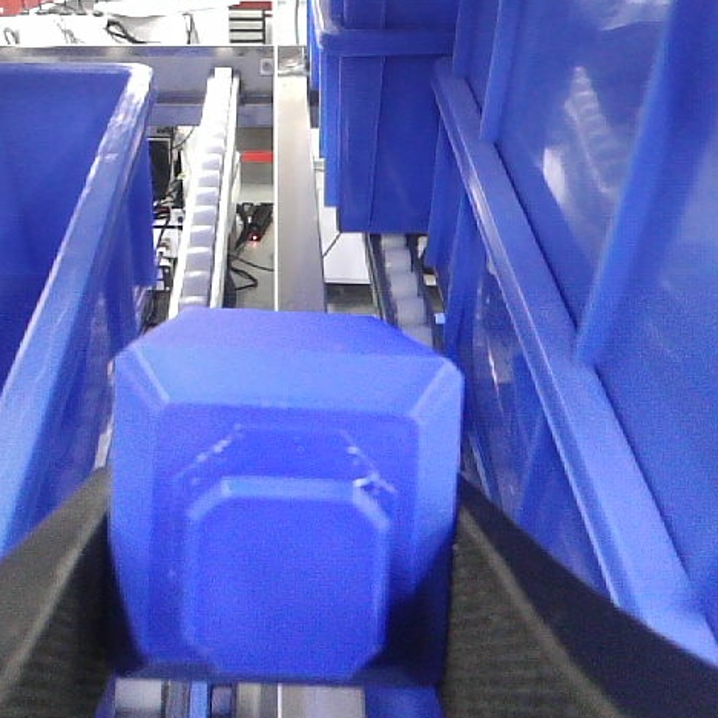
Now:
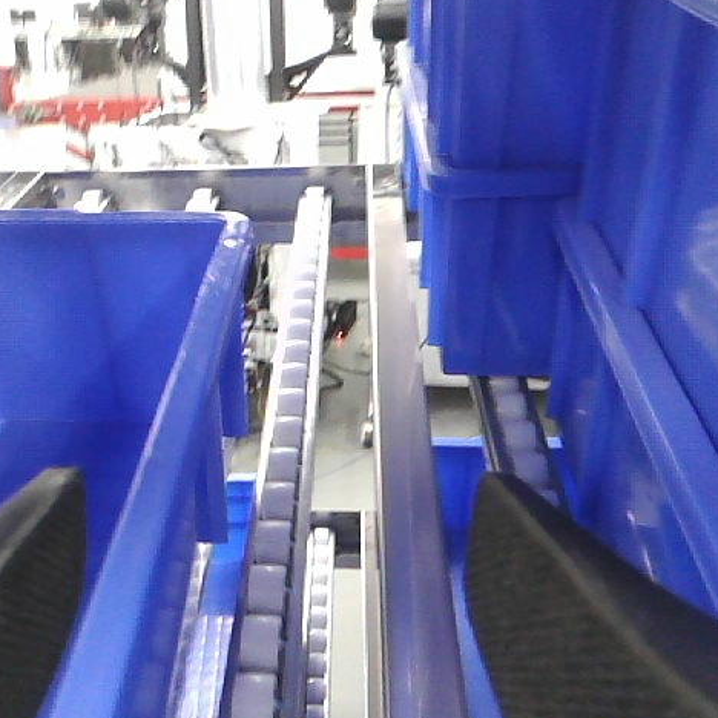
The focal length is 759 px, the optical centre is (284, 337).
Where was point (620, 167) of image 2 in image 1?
[485, 20]
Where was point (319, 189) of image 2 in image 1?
[227, 70]
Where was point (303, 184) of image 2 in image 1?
[211, 65]
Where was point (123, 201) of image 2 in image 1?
hidden
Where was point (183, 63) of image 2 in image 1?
out of view
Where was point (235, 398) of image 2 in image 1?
[145, 247]
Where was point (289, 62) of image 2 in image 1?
out of view
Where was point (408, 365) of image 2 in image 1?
[307, 224]
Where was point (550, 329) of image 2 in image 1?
[431, 186]
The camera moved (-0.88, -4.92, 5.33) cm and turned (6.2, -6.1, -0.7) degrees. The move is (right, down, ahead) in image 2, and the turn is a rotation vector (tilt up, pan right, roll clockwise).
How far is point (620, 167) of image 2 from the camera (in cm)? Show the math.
In image 1: (485, 20)
Lens distortion: small
Without the rotation = (485, 20) rotated by (-6.2, 6.1, 0.7) degrees = (568, 107)
Parallax in y = 107 - 167 = -60 px
Pixels from centre = 107 - 337 = -230 px
Depth = (focal length · move down - pixels from centre · move ahead) / parallax = (759 · (-4.92) - (-230) · 5.33) / (-60) = (-3734.28 - (-1225.9)) / (-60) = -2508.38 / (-60) = 41.8 cm
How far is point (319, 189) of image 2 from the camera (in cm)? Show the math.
In image 1: (227, 70)
Lens distortion: small
Without the rotation = (227, 70) rotated by (-6.2, 6.1, 0.7) degrees = (311, 160)
Parallax in y = 160 - 189 = -29 px
Pixels from centre = 160 - 337 = -177 px
Depth = (focal length · move down - pixels from centre · move ahead) / parallax = (759 · (-4.92) - (-177) · 5.33) / (-29) = (-3734.28 - (-943.41)) / (-29) = -2790.87 / (-29) = 96.2 cm
